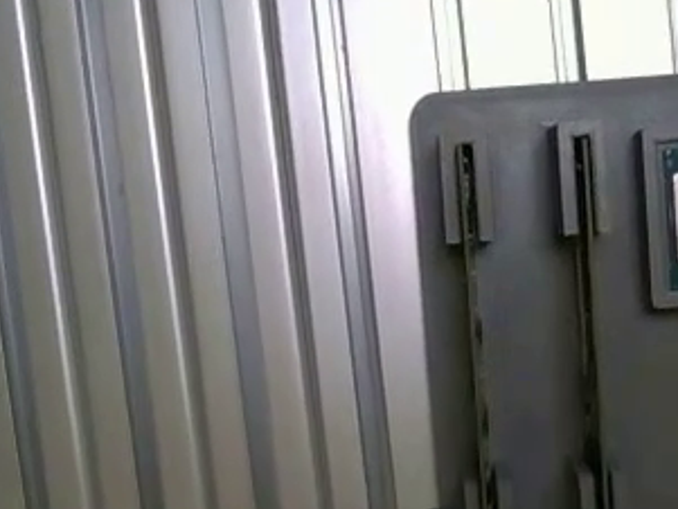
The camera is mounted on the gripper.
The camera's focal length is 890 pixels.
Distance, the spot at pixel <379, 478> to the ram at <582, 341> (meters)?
Around 0.084 m, point to point.

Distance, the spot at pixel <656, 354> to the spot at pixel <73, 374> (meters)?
Around 0.198 m, point to point.

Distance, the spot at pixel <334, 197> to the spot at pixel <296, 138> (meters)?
Around 0.024 m, point to point.

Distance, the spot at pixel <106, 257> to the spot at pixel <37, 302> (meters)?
Around 0.029 m, point to point.

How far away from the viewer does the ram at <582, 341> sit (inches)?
It's about 11.1 in away.

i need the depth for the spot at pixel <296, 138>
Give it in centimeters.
Depth: 30.5 cm.

